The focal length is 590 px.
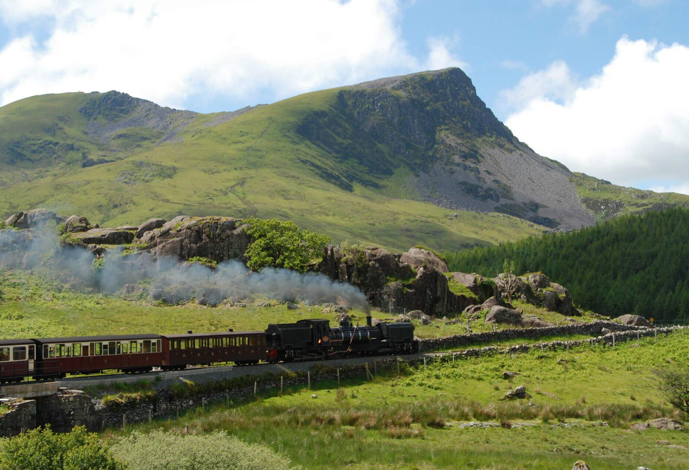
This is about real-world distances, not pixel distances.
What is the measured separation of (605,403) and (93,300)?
54.2m

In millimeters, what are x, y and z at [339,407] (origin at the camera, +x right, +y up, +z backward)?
(-307, -10667, -36548)

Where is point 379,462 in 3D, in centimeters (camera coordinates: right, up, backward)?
(155, -1011, -2633)

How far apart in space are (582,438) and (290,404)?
1734cm

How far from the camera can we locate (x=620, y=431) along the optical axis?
112 feet

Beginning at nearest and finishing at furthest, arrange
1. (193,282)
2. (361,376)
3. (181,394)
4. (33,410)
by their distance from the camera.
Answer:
(33,410)
(181,394)
(361,376)
(193,282)

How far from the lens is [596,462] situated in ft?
87.8

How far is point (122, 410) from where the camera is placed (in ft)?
112

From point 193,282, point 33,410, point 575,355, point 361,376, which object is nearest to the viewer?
point 33,410

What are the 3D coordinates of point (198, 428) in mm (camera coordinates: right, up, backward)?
(-7299, -9653, -29591)

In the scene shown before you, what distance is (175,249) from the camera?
7890 centimetres

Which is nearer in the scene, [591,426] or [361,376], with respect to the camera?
[591,426]

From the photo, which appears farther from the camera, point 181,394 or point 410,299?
point 410,299

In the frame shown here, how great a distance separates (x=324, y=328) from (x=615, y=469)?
27604 mm

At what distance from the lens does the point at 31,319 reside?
58.0m

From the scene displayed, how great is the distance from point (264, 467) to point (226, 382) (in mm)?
20772

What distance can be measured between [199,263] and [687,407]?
188 feet

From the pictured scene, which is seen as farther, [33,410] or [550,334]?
[550,334]

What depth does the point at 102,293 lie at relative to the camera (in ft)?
235

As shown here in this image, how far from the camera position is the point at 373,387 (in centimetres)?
4411

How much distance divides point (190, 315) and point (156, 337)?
22.3 m

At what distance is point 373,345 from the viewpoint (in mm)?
52931

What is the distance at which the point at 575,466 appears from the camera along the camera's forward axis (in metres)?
24.5
